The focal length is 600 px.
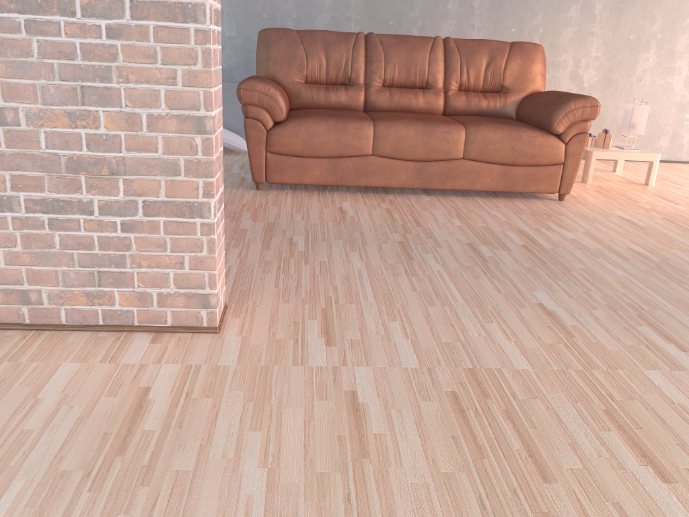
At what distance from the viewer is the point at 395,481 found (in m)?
1.25

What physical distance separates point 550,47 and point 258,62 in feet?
8.60

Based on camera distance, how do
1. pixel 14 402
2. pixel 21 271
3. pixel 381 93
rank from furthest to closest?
1. pixel 381 93
2. pixel 21 271
3. pixel 14 402

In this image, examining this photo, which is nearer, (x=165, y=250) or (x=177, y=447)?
(x=177, y=447)

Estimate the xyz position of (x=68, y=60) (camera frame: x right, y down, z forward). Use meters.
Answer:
(-0.72, -0.52, 1.56)

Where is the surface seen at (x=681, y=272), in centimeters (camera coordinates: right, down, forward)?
(147, 6, 261)

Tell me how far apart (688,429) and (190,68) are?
1.57 meters

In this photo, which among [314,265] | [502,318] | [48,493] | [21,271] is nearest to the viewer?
[48,493]

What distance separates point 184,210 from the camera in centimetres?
171

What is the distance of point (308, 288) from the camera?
2.22 metres

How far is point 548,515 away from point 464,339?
0.75 metres

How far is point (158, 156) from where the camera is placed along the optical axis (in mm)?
1655

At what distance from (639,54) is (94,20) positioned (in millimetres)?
5037

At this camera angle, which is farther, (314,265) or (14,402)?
(314,265)

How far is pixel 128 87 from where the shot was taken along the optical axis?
159 centimetres

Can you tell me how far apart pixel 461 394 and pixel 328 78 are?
9.99ft

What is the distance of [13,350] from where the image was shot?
5.51 ft

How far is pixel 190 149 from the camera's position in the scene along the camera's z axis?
165cm

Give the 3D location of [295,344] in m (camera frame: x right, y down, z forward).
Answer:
(-0.15, 0.26, 1.80)

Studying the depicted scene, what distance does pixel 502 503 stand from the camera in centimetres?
120

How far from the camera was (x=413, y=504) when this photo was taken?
46.8 inches

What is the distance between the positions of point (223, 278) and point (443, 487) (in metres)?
1.01

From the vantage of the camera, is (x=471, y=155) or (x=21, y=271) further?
(x=471, y=155)
